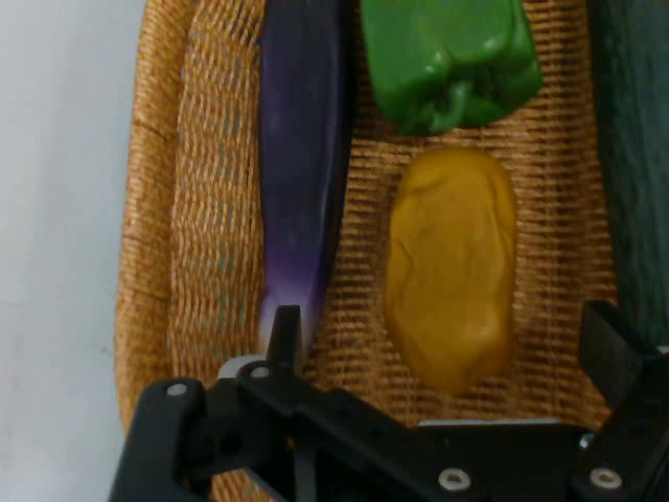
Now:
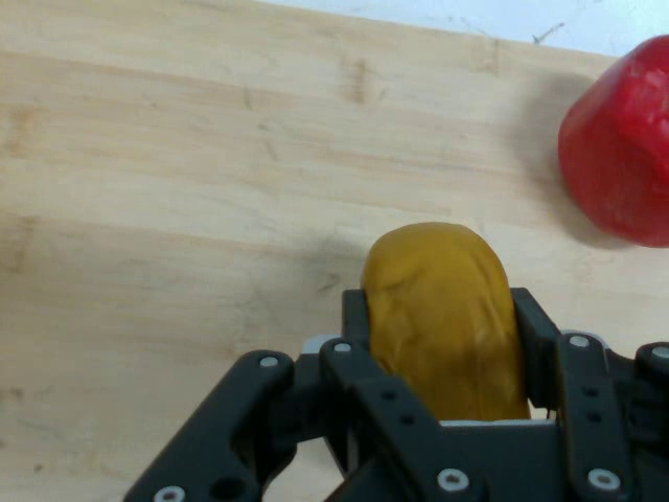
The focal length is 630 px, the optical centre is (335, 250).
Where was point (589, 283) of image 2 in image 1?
out of view
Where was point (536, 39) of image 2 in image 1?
out of view
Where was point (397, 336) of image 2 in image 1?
moved
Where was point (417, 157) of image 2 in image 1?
out of view
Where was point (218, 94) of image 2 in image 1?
out of view
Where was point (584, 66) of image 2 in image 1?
out of view
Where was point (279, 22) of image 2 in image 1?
out of view
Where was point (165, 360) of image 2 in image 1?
out of view
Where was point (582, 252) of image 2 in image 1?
out of view
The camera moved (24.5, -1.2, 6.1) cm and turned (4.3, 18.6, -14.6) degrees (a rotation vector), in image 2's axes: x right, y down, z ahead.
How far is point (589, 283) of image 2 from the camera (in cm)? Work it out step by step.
In image 1: out of view, so can't triangulate
Estimated depth ≈ 24.7 cm
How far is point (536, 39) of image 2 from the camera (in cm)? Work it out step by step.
In image 1: out of view, so can't triangulate
Estimated depth ≈ 29.2 cm
